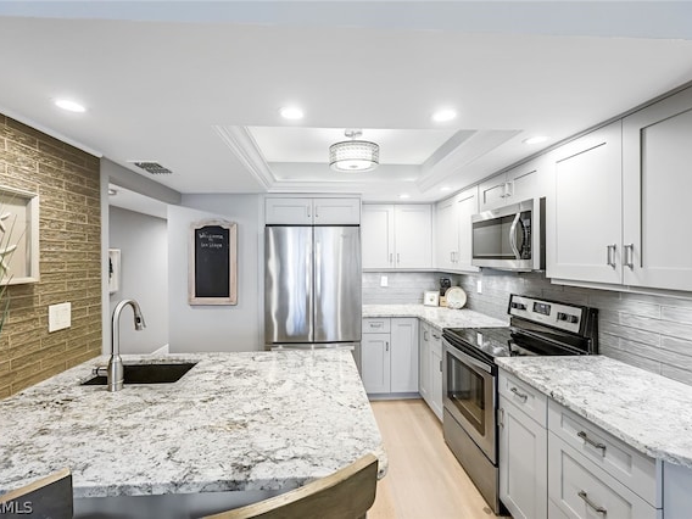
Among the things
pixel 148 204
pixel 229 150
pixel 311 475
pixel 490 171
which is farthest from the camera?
pixel 148 204

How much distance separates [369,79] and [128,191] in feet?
7.41

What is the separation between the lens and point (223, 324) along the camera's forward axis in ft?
11.7

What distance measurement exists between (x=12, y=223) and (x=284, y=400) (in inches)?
55.0

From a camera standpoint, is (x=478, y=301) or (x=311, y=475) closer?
(x=311, y=475)

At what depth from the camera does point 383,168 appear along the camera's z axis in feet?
12.5

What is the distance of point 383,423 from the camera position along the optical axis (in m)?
3.36

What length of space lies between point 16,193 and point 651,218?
2707 millimetres

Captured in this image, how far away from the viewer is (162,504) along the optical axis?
108 cm

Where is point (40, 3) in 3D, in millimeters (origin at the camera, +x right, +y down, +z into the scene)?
(-791, -664, 924)

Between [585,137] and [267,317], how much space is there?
2.83 metres

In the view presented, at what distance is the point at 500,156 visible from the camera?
242 cm

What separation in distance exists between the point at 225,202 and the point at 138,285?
2.12 meters

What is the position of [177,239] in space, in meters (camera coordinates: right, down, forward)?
(-1.68, -0.20, 3.58)

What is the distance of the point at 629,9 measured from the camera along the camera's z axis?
3.51 feet

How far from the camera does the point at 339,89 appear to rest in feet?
4.59

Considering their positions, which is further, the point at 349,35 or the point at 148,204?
the point at 148,204

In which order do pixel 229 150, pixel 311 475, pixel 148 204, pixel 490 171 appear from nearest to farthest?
pixel 311 475, pixel 229 150, pixel 490 171, pixel 148 204

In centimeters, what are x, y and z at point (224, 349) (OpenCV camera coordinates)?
(-120, 88, 357)

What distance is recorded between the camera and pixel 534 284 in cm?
284

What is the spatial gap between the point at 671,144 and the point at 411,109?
1.03 meters

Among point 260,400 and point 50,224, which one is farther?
point 50,224

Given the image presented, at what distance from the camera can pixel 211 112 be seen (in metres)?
1.59
